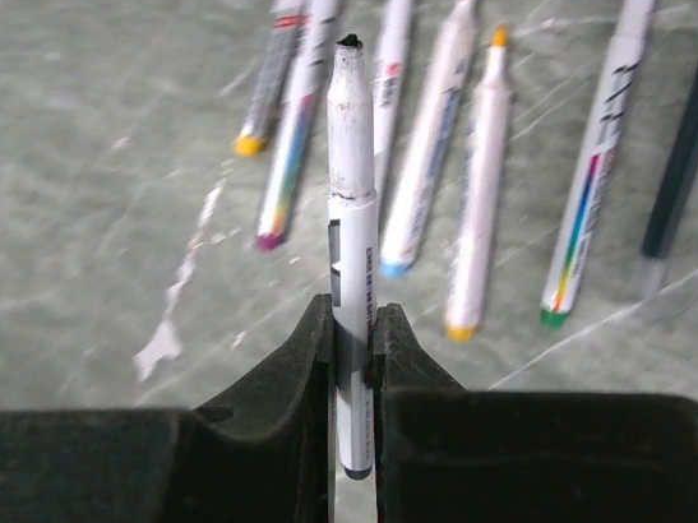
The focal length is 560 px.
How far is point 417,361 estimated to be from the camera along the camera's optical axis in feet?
0.328

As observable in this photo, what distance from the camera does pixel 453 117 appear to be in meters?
0.192

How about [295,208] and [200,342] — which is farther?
[200,342]

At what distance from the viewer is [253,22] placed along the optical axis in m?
0.209

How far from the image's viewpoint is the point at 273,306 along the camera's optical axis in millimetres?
243

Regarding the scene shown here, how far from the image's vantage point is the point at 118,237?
0.260 metres

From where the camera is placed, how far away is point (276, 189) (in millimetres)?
216

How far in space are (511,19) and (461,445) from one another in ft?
0.586

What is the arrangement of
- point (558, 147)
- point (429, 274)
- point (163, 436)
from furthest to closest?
point (429, 274), point (558, 147), point (163, 436)

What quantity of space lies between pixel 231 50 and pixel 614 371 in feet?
0.625

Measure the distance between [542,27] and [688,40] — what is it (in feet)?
0.147

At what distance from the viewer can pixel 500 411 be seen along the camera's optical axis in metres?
0.034

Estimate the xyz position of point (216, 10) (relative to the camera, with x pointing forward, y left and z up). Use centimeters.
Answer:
(21.2, 5.0, 9.6)

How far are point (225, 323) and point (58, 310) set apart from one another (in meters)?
0.095

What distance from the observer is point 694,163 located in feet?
0.546

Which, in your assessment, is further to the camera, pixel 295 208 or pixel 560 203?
pixel 295 208

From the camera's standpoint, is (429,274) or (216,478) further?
(429,274)

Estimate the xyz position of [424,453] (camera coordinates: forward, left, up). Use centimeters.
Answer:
(3.7, -0.5, -1.3)

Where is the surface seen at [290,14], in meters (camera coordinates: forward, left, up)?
(0.195, 0.021, 0.087)

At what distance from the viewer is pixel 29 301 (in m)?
0.291

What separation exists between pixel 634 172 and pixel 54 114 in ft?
0.791

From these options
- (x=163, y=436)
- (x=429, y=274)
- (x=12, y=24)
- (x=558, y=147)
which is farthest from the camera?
(x=12, y=24)

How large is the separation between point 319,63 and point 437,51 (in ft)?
0.143
